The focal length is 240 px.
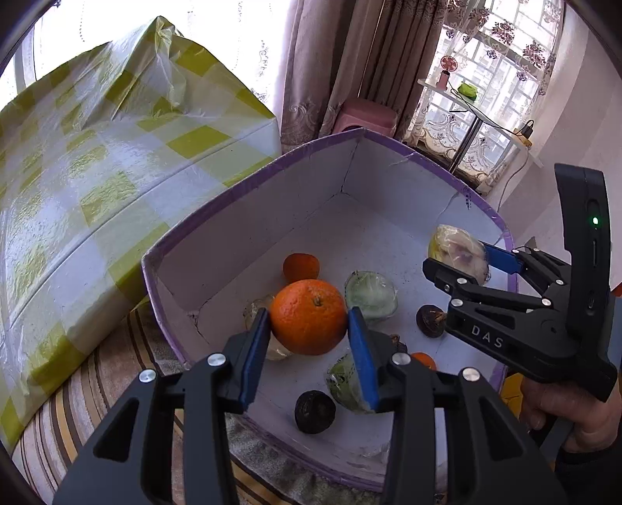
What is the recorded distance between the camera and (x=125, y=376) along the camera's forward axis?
10.4cm

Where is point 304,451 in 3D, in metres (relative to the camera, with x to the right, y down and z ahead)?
(-0.003, 0.097, 0.090)

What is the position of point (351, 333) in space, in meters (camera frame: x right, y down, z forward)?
(0.020, 0.037, 0.109)

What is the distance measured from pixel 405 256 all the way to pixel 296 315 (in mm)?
250

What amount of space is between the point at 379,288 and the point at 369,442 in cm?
15.7

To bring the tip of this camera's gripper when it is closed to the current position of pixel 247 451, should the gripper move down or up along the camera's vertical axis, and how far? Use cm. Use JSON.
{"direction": "down", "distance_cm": 7.2}

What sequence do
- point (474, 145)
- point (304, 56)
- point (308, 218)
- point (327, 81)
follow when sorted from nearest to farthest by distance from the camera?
point (308, 218), point (304, 56), point (327, 81), point (474, 145)

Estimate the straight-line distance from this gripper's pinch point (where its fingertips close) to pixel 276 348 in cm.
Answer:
9.6

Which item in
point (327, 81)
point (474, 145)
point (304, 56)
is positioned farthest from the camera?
point (474, 145)

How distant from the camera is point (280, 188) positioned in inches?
8.89

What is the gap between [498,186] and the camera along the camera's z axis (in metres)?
1.165

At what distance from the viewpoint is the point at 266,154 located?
21.2cm

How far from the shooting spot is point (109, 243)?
132mm

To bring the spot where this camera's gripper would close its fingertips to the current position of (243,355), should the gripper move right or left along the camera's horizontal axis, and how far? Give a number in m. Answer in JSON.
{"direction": "left", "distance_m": 0.024}

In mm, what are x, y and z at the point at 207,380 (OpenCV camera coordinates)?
(-33, 40, 64)

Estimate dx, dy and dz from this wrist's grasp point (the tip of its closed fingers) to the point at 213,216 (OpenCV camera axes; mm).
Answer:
(-72, -64, 36)

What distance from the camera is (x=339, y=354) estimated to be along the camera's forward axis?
0.738 feet

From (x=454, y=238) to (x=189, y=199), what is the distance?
217 millimetres

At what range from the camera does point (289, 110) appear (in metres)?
0.949

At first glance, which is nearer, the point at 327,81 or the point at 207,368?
the point at 207,368

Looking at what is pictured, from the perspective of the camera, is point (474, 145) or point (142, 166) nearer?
point (142, 166)

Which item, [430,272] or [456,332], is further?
[430,272]

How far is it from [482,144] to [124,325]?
196.6 centimetres

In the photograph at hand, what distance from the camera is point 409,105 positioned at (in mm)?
1145

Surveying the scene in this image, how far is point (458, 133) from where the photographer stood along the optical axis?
1299 millimetres

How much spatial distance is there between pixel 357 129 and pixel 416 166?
9.1 cm

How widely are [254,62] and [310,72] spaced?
232 millimetres
